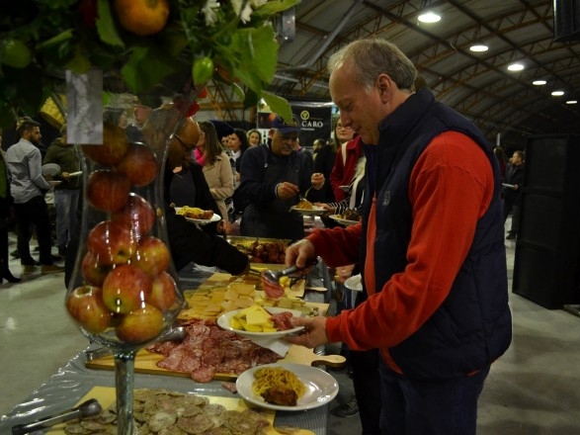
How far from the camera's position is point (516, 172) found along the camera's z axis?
9.76 meters

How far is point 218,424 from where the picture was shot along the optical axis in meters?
1.23

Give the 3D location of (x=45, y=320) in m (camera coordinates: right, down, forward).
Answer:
(-2.13, 0.90, 4.53)

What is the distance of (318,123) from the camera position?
8.84 m

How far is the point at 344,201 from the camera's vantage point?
3.78 meters

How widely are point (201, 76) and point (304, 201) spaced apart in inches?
121

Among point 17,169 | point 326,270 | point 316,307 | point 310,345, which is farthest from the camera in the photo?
point 17,169

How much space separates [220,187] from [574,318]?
3.72 metres

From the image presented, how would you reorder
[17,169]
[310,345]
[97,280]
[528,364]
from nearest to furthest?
[97,280], [310,345], [528,364], [17,169]

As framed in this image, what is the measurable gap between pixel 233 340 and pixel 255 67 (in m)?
1.14

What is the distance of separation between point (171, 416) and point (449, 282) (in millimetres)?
732

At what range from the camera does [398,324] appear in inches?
48.7

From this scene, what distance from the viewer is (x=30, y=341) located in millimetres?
4065

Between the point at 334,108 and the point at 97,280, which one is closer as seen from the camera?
the point at 97,280

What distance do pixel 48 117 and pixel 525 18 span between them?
1645 cm

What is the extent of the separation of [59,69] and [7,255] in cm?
565

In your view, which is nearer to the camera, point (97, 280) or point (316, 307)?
point (97, 280)

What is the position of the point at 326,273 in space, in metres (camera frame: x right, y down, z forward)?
(0.22, 0.34, 3.14)

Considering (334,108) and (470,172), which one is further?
(334,108)

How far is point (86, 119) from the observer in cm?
75

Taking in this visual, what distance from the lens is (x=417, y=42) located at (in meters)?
15.6

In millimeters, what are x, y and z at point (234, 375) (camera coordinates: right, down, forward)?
(-160, 457, 1499)

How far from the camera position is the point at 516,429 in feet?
9.86
